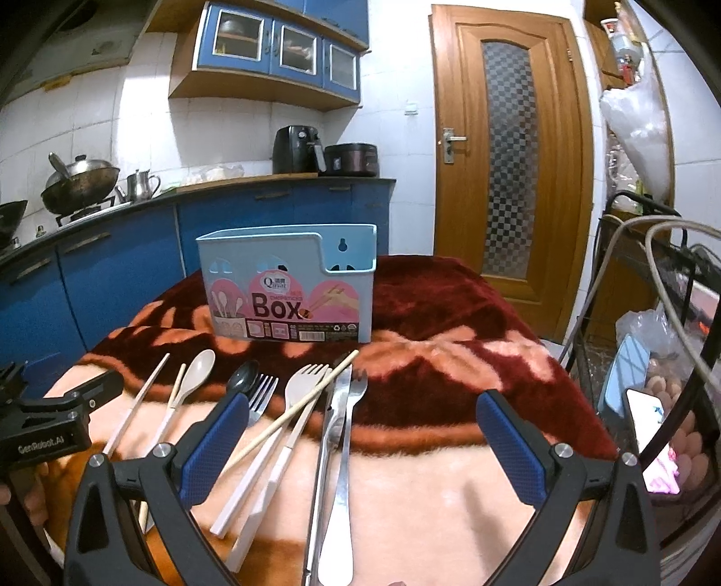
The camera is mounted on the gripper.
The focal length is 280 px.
Depth-wise, the spot at (406,440) or the spot at (209,203): which comes first?

The spot at (406,440)

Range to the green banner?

No green banner in view, so I can't say.

Point to a beige fork, then give the depth in inches.

(301,385), 8.2 inches

Where in the image can you see a wooden door?

(509,149)

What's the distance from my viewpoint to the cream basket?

This image doesn't seem to have a cream basket in it.

